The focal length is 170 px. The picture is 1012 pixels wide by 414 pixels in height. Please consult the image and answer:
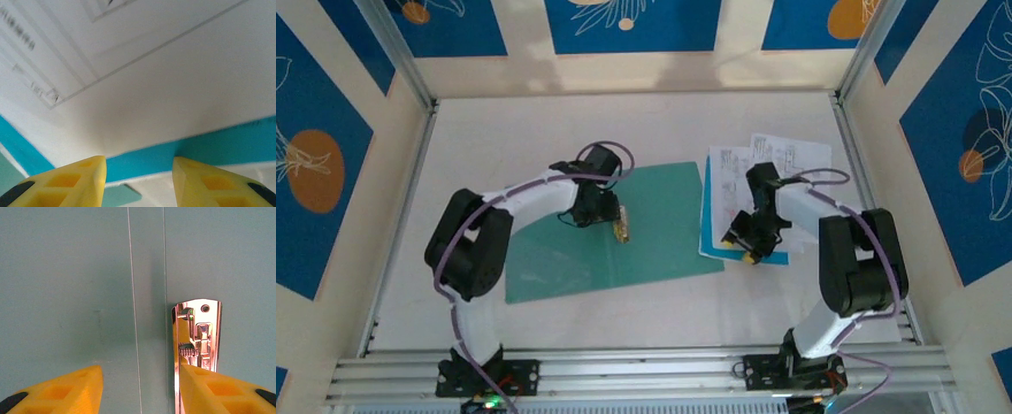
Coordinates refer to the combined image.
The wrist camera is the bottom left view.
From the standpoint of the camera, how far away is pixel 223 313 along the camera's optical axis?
0.392ft

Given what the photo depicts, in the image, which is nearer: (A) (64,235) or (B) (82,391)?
(B) (82,391)

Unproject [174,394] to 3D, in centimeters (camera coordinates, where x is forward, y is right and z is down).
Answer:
(12.7, 2.7, 6.3)

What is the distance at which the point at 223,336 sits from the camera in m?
0.123

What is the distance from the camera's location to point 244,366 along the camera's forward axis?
0.431ft

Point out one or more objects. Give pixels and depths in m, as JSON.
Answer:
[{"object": "shiny metal clip", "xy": [197, 334], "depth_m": 0.115}]

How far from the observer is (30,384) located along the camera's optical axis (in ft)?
0.360

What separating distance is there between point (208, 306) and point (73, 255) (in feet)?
0.299

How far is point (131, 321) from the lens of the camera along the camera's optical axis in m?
0.111

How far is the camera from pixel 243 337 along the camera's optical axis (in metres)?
0.126

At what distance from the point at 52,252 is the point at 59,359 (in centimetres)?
6.6

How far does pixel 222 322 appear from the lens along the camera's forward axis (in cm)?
12.1

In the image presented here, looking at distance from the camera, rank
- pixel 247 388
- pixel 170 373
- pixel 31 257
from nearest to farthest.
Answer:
1. pixel 247 388
2. pixel 31 257
3. pixel 170 373

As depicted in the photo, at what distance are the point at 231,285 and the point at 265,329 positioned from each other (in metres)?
0.046

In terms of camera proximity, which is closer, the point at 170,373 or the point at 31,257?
the point at 31,257

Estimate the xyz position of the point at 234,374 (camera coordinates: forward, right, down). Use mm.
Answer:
(132, 76, 51)

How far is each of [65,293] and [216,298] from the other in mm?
99

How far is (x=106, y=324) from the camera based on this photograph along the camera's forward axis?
0.109 metres
